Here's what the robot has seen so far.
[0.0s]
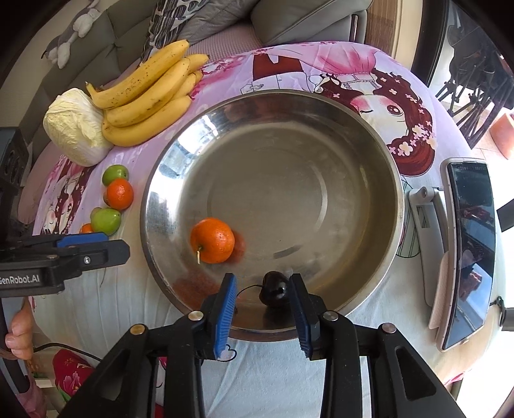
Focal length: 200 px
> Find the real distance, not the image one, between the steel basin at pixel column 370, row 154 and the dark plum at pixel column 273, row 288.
about 14.2 centimetres
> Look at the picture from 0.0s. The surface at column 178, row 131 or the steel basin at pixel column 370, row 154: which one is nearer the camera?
the steel basin at pixel column 370, row 154
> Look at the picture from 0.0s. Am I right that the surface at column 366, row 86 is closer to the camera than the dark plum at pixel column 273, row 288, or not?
no
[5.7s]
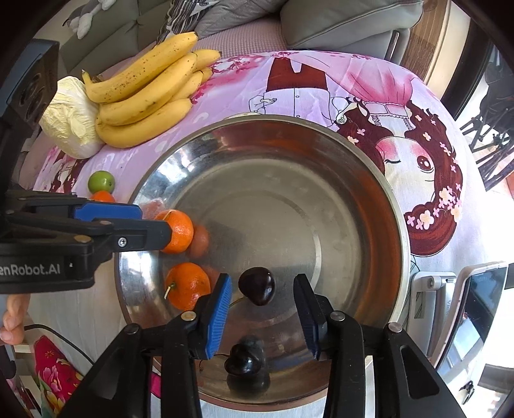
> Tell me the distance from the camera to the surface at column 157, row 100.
about 19.0 centimetres
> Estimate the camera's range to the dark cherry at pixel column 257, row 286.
about 13.0 centimetres
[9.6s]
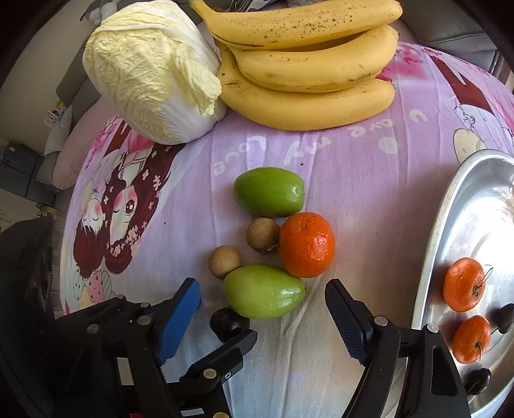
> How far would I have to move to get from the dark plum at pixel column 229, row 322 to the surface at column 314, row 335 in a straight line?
about 6.2 centimetres
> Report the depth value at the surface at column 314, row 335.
about 12.1 centimetres
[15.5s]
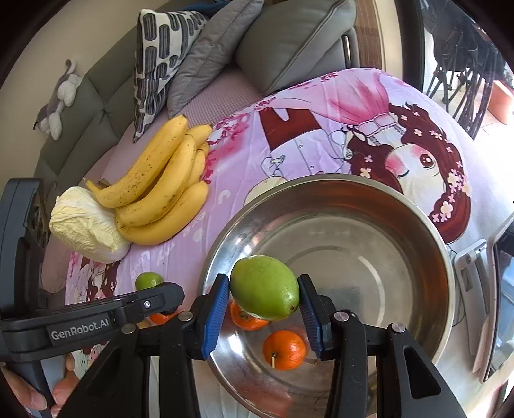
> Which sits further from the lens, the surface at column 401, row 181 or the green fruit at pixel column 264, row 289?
the surface at column 401, row 181
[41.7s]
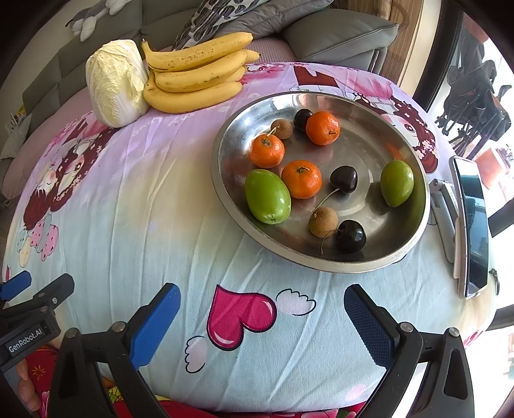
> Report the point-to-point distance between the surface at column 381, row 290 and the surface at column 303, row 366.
about 9.2 centimetres
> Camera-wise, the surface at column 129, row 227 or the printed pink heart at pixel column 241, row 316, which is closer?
the printed pink heart at pixel column 241, row 316
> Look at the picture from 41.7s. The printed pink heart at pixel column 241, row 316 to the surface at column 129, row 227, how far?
about 15.2 centimetres
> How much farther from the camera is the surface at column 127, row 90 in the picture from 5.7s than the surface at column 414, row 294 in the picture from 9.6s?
7.1 centimetres
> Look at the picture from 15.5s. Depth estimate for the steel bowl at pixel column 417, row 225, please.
about 13.1 centimetres
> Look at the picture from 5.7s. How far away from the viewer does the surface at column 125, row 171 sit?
about 21.6 centimetres
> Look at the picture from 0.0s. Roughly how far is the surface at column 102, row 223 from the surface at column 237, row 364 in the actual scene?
about 22.9 centimetres
